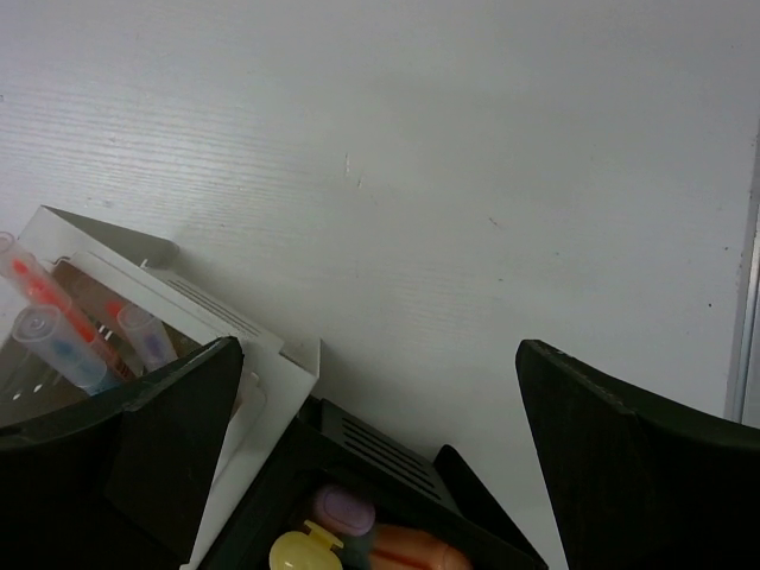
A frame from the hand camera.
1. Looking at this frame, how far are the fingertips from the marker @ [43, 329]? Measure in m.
0.101
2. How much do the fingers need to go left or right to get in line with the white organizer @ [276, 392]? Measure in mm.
left by 34
